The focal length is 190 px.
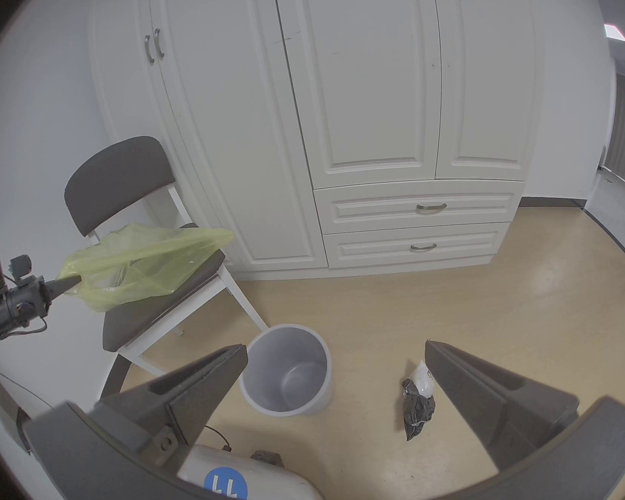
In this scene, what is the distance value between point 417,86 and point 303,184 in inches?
17.42

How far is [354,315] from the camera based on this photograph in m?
0.736

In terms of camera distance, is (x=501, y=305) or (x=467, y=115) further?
(x=501, y=305)

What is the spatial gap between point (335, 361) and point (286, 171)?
64.8cm

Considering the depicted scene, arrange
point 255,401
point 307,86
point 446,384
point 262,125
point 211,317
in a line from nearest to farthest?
point 446,384
point 255,401
point 307,86
point 262,125
point 211,317

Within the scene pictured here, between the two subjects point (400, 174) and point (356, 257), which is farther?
point (356, 257)

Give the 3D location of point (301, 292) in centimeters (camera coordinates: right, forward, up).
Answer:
(-5.0, 88.1, -19.5)

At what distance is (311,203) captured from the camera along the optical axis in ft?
2.146

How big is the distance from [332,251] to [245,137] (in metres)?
0.515

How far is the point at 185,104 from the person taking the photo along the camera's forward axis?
460mm

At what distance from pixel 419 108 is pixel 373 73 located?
154 mm

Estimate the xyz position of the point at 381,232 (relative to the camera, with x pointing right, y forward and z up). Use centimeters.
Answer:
(25.4, 69.4, 6.6)

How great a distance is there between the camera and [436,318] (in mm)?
632

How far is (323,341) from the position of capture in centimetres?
44.3

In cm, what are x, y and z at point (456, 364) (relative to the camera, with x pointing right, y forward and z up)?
(5.7, 5.9, -4.6)

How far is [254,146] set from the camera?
0.542 metres

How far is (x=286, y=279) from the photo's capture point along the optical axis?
0.956 metres

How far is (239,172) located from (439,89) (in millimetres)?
647

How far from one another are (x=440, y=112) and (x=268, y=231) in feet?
2.306

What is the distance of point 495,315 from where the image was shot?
0.553 m

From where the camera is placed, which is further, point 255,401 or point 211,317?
point 211,317

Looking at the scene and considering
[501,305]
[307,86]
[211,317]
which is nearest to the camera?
[307,86]

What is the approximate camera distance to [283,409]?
0.463 metres
